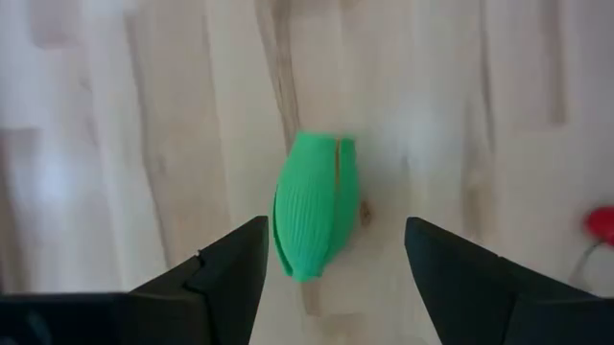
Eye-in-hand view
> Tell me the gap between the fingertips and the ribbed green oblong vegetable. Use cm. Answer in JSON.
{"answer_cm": 8.1}
